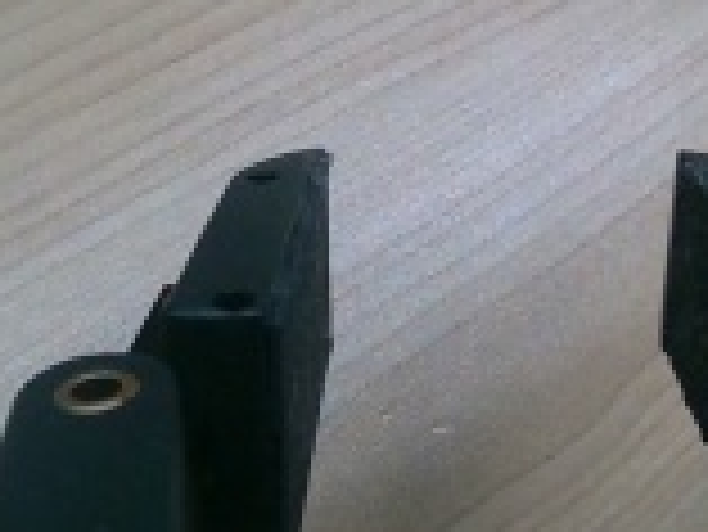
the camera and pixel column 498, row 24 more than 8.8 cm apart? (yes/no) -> Yes
